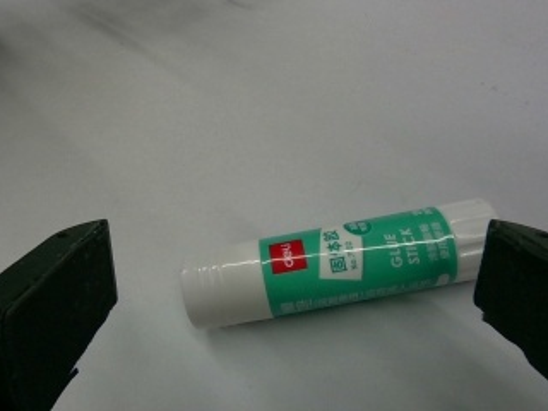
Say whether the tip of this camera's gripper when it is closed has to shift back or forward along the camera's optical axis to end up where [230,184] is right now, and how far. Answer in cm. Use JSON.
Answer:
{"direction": "forward", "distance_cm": 5.1}

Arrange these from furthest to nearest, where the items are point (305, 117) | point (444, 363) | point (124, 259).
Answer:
1. point (305, 117)
2. point (124, 259)
3. point (444, 363)

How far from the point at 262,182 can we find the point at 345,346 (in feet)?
0.243

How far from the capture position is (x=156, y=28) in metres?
0.241

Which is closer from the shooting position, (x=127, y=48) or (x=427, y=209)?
(x=427, y=209)

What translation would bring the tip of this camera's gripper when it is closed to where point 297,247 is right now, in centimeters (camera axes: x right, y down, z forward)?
(0.3, 0.7, 0.3)

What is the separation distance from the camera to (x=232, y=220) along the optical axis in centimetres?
15.3

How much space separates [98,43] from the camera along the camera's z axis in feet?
0.792

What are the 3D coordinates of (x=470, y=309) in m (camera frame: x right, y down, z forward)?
(0.063, 0.034, 0.123)

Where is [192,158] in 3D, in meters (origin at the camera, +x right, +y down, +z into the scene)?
(-0.038, -0.022, 0.174)

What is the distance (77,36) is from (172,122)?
12.7 cm

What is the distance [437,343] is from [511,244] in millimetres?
55

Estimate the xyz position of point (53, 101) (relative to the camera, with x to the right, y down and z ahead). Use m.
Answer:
(-0.130, -0.061, 0.214)

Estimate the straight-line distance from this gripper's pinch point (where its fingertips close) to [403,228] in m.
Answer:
0.035

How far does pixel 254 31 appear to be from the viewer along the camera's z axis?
222 millimetres

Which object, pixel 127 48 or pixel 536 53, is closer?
pixel 536 53

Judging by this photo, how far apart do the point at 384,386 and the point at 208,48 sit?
0.196 meters

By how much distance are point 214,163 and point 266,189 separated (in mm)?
29

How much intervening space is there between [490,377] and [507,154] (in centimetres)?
8.7

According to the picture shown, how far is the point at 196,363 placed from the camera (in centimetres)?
12.4

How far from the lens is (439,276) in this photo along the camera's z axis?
0.379ft

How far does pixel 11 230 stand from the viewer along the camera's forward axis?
16.6cm

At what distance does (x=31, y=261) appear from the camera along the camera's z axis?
6.8cm

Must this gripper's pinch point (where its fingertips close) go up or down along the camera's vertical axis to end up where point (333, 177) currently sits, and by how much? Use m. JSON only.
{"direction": "up", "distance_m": 0.018}

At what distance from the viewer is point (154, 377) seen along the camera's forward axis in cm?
12.3

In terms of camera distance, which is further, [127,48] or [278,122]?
[127,48]

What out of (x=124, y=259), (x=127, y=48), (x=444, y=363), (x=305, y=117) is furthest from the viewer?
(x=127, y=48)
